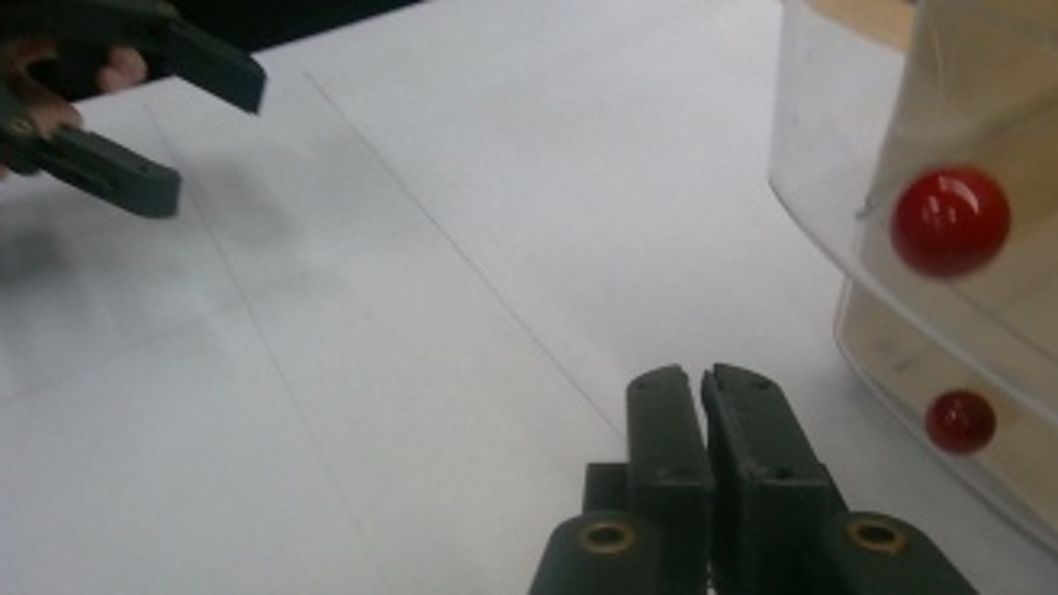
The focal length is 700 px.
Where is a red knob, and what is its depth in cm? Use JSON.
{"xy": [950, 217], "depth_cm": 10.3}
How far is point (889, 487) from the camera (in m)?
0.234
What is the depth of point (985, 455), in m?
0.203
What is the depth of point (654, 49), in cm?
44.1
